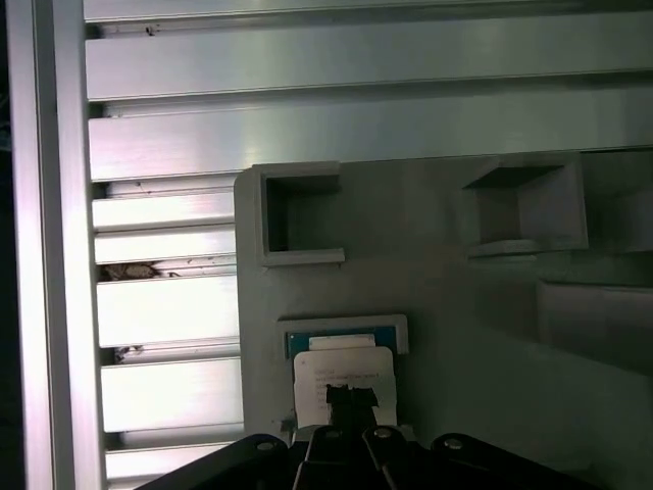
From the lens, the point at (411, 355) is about 18.8 centimetres away.
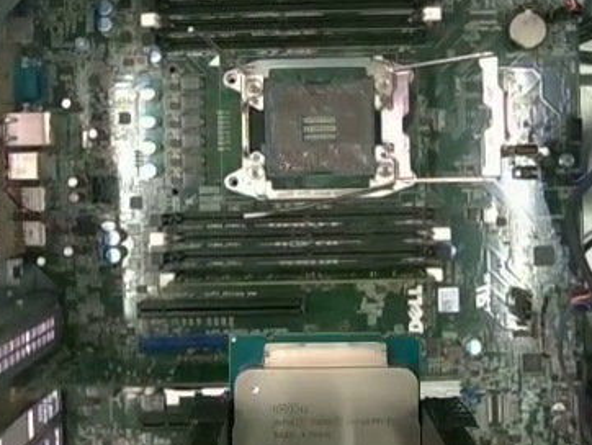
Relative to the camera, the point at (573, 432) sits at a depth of 36.3 centimetres.
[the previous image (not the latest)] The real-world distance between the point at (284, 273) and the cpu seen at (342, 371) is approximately 5.1 centimetres.
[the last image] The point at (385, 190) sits 35.3 centimetres from the camera.
